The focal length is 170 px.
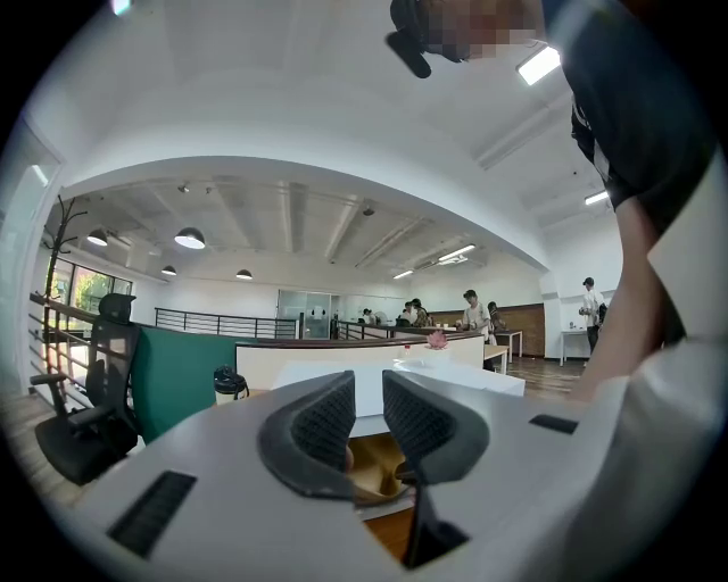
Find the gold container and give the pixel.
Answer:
[377,470]

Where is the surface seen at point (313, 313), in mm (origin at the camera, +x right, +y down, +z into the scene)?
(-1756, 793, 5738)

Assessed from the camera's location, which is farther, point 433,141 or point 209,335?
point 433,141

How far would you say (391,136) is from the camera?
1305 millimetres

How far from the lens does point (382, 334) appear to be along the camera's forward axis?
122.29 inches

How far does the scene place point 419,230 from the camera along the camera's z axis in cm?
395.2

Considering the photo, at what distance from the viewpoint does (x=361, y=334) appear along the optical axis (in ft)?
13.315

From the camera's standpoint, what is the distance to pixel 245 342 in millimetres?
727

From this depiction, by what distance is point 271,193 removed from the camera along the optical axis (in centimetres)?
286.7

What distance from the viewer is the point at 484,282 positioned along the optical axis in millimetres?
4266

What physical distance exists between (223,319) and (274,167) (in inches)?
235.57

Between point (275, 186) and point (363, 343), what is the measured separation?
323.5 centimetres

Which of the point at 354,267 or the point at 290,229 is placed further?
the point at 354,267

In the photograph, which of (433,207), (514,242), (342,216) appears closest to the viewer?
(433,207)

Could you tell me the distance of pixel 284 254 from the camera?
18.102 ft

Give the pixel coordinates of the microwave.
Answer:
(369,387)

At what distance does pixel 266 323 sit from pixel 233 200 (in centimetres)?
402.7

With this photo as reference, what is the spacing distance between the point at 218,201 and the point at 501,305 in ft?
23.285

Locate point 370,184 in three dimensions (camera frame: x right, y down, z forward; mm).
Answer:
(42, -774, 1141)
